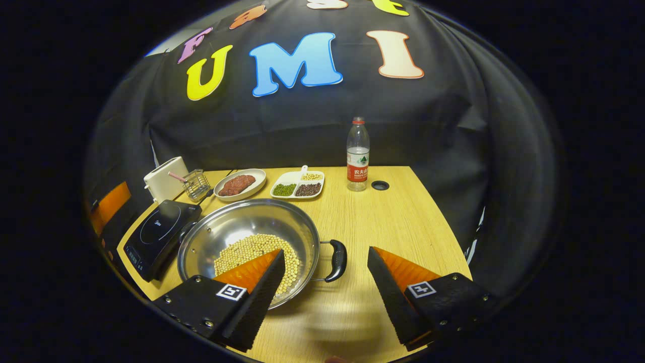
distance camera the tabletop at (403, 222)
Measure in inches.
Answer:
12.8 inches
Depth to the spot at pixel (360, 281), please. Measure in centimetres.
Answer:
21.7 centimetres
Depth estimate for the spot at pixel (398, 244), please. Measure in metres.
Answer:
0.272 metres
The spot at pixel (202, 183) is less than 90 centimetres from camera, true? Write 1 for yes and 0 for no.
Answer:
1
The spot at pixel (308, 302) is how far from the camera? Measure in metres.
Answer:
0.190 metres
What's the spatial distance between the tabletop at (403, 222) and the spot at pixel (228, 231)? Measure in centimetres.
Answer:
39.6 centimetres
